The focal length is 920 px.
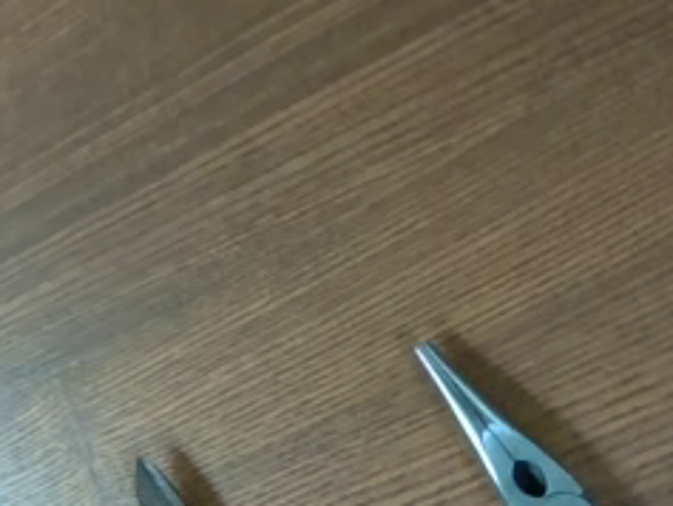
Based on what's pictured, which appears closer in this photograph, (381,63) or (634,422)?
(634,422)

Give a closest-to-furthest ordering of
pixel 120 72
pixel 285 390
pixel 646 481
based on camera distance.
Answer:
pixel 646 481 < pixel 285 390 < pixel 120 72

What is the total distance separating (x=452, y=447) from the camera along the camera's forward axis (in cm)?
27.0

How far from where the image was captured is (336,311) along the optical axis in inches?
11.02

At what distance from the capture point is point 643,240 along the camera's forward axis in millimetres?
268

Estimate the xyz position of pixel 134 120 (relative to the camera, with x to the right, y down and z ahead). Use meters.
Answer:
(-0.066, -0.043, 0.299)

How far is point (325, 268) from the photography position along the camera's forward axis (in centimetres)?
28.2

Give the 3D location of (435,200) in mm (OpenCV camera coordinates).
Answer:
(27, -15, 279)

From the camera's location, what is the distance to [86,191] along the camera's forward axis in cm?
29.9

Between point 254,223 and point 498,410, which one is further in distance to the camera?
point 254,223

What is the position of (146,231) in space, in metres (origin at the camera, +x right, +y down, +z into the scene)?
(-0.062, -0.007, 0.294)

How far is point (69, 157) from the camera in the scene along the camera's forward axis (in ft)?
0.989

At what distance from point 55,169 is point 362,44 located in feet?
0.351

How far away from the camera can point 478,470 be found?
268 millimetres

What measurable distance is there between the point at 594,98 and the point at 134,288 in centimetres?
14.6

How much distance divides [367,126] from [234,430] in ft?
0.330

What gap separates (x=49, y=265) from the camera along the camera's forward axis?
29.9 cm

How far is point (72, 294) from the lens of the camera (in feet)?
0.971

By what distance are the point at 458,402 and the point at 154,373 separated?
9.4 cm

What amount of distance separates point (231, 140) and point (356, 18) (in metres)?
0.052

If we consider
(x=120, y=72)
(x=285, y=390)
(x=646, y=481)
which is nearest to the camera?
(x=646, y=481)

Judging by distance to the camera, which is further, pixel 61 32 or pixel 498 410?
pixel 61 32
